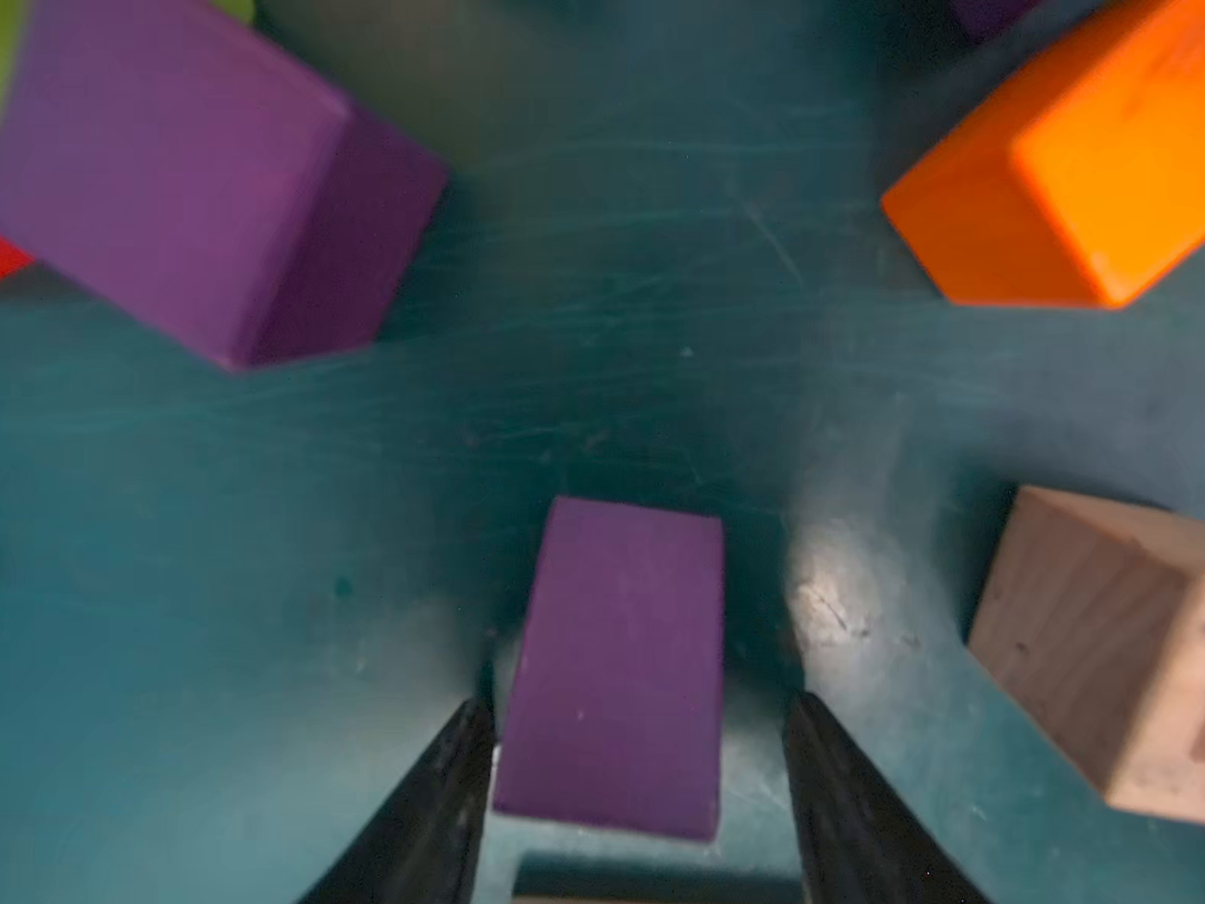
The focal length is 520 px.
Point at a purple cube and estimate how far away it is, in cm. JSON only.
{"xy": [182, 168], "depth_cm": 5.2}
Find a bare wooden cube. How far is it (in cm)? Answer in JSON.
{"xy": [1180, 651], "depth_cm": 6.0}
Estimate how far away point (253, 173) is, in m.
0.052
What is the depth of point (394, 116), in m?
0.077
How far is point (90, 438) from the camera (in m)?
0.087
